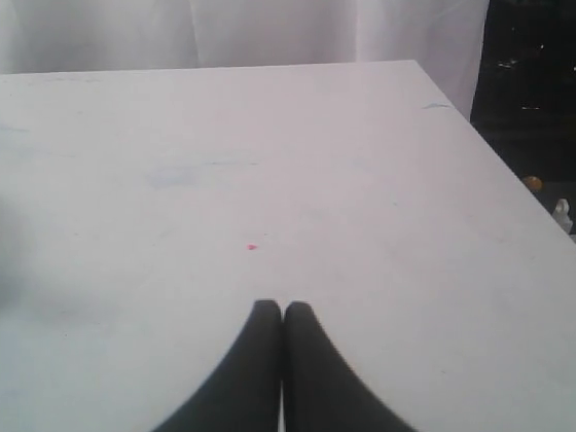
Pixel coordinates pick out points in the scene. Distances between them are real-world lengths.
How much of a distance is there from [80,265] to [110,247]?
27mm

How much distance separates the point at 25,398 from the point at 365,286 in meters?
0.226

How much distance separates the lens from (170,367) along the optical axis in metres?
0.315

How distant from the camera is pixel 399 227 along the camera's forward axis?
1.374ft

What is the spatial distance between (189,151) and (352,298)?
0.822 ft

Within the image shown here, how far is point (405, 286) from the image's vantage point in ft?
1.202

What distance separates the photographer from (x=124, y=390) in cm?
30.3

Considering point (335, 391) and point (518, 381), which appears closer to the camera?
point (335, 391)

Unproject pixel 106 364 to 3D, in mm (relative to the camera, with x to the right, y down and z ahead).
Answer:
(-112, 92, 317)

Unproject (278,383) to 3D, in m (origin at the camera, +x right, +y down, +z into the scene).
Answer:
(-0.002, 0.028, 0.085)

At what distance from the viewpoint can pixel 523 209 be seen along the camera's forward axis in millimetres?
437

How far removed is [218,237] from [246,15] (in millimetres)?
429

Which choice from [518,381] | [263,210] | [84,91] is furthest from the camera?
[84,91]

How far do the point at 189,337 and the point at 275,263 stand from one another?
0.088 meters

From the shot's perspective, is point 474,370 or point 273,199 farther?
point 273,199

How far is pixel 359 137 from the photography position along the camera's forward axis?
541mm

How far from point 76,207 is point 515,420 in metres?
0.368

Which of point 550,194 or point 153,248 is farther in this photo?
point 550,194

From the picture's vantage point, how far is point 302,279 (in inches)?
14.70

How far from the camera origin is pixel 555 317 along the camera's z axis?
34.4cm

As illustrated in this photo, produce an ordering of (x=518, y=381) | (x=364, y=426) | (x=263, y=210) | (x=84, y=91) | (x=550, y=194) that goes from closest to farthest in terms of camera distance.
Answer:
(x=364, y=426) < (x=518, y=381) < (x=263, y=210) < (x=84, y=91) < (x=550, y=194)

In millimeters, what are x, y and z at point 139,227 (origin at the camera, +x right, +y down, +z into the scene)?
(-124, 10, 421)

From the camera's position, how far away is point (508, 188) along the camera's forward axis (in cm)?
46.3
